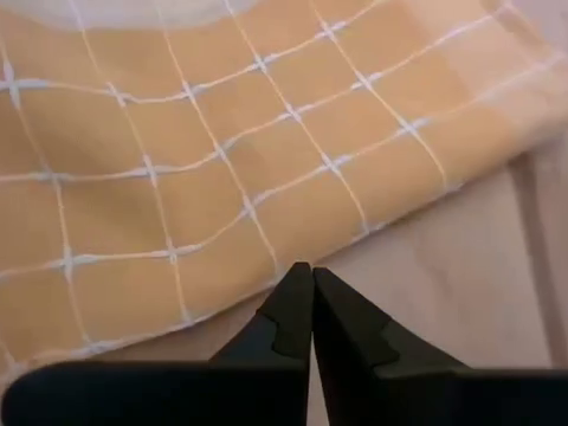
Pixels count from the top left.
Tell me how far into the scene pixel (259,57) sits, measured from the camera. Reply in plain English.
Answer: Pixel (259,57) sits about 16.1cm away.
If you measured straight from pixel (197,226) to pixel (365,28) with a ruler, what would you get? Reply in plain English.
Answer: It comes to 11.3cm.
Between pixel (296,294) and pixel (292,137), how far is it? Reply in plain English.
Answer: Close to 8.1cm.
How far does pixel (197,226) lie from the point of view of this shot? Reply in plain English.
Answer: It's 13.8cm away.
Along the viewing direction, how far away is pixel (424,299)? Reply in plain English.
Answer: The camera is 14.4cm from pixel (424,299).
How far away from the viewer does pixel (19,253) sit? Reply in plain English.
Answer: Around 12.8cm.
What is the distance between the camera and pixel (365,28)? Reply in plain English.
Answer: It's about 16.8cm away.
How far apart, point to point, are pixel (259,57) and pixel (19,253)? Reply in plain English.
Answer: Looks like 11.8cm.
